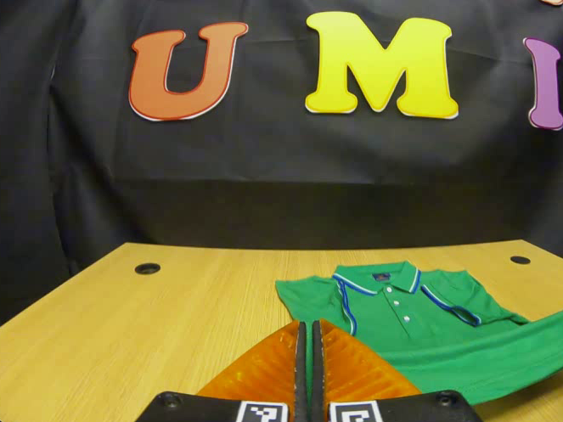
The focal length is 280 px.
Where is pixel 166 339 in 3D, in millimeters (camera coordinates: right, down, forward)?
(-154, 185, 294)

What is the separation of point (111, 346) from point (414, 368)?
14.32 inches

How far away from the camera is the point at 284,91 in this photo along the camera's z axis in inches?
21.33

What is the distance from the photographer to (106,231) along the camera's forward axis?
0.60 meters

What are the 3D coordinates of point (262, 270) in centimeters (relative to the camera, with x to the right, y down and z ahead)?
(-3.7, 13.0, 51.2)

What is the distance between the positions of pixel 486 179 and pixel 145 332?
0.80 meters

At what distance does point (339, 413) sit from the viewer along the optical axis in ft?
0.20

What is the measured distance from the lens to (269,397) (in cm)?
7.8

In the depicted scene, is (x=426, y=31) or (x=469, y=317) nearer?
(x=469, y=317)

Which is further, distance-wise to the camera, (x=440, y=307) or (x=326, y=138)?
(x=326, y=138)

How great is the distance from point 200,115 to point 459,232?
0.70 m

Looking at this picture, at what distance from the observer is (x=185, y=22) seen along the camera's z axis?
51.0cm

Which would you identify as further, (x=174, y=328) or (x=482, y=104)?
(x=482, y=104)

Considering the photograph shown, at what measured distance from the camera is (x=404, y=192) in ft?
1.86

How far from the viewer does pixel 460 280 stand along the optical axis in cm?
40.2

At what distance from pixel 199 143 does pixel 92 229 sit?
0.39 meters

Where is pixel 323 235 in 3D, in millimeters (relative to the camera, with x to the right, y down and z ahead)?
(91, 62, 588)

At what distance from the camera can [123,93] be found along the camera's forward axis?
537 mm

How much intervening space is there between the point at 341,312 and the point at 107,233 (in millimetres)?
598

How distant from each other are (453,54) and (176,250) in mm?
888

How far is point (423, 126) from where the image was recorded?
540 mm
